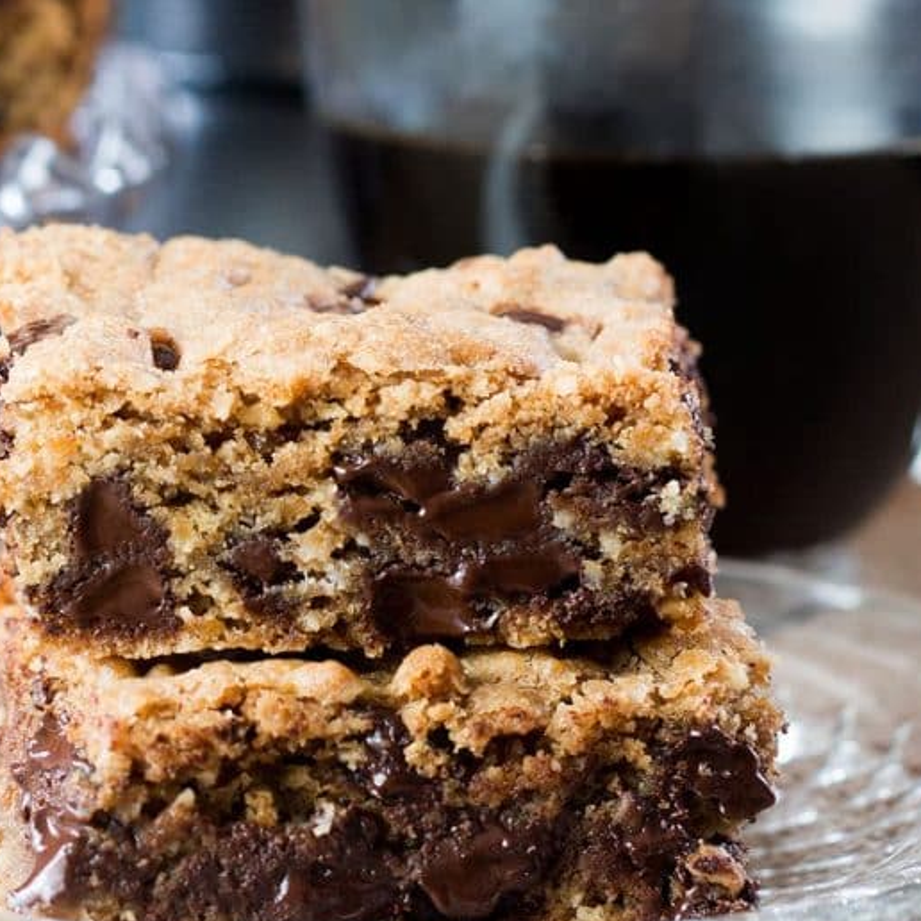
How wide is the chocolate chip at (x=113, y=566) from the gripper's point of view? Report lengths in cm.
1.0 centimeters
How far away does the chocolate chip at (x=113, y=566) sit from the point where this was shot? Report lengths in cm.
32.4 centimeters
